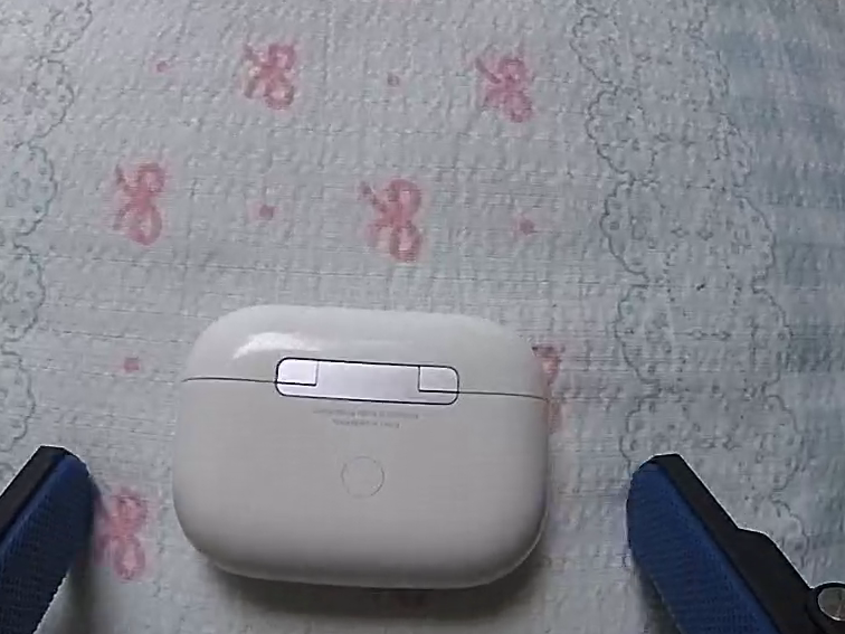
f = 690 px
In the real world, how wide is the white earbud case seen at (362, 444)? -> 5.7cm
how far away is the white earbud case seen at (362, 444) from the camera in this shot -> 9.7cm
